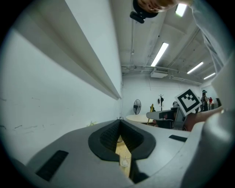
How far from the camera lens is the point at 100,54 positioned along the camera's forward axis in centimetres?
41.8

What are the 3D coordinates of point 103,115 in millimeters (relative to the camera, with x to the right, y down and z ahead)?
(-255, 381, 910)

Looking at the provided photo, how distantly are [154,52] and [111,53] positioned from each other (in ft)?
7.569

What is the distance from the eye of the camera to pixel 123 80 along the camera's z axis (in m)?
3.466

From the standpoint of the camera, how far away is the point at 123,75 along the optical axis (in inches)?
139.60

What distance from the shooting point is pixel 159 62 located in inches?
92.67

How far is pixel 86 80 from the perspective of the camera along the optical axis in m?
0.491

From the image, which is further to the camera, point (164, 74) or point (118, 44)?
point (164, 74)

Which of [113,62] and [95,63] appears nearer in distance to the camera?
[95,63]

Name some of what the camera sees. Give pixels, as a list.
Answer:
- cup [124,161]

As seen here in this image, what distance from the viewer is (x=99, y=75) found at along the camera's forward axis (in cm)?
68.4

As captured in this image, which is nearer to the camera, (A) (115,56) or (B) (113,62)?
(B) (113,62)

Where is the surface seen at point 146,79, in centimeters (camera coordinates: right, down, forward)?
(189.7, -89.2, 329.4)

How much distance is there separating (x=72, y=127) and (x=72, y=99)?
0.682ft

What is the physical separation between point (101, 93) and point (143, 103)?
284.7 centimetres

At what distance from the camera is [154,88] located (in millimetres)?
3120

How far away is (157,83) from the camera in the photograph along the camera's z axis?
3.167 meters

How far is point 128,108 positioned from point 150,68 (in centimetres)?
263.5
